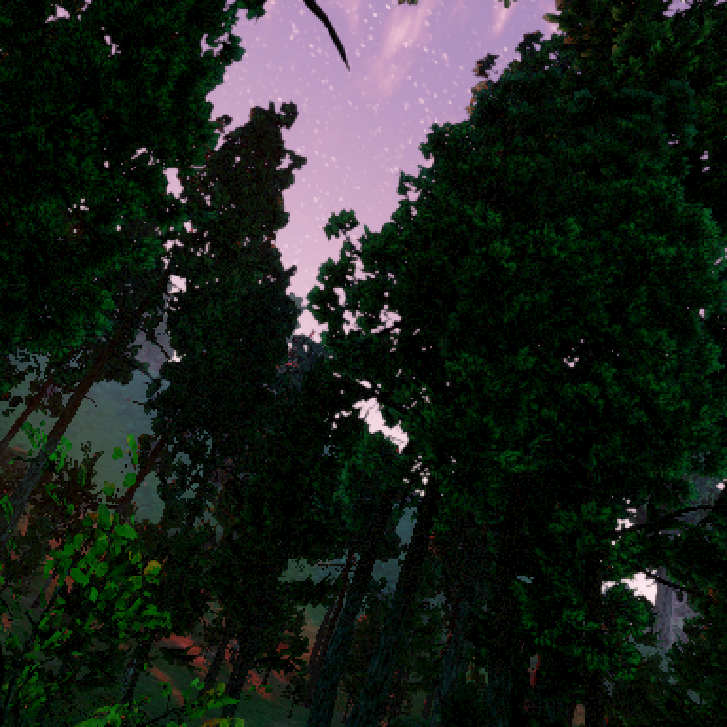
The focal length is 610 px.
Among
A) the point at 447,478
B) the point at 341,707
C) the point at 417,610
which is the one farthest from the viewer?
the point at 341,707

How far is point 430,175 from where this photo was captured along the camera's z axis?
973 inches

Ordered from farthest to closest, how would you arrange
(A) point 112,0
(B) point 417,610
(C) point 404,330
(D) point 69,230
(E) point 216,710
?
(B) point 417,610 > (E) point 216,710 > (C) point 404,330 > (D) point 69,230 > (A) point 112,0

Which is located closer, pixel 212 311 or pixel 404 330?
pixel 404 330

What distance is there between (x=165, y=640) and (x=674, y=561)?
150 ft

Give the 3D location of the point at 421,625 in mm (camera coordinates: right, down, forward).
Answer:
(3990, 19789, 51027)

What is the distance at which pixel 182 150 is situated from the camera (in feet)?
47.3

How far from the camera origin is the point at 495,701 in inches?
699

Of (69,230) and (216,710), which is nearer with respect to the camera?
(69,230)

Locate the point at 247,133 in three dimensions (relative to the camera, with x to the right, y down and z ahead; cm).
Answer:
(-1002, -1979, 4877)

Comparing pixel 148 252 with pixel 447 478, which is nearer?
pixel 148 252

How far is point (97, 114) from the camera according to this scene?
43.6ft

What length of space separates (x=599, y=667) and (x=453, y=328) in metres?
10.6

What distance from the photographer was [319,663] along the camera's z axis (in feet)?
188

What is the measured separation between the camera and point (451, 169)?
25.6 m

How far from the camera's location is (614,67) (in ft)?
123

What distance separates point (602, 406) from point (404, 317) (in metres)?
8.99

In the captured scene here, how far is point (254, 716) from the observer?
1810 inches

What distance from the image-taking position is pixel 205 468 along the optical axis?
1662 inches

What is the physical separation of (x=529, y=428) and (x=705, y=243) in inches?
296

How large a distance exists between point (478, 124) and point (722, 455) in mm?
16527

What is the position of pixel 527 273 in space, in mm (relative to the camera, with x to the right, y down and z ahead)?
(5096, -3028, 19942)

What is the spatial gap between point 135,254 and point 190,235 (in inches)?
1258
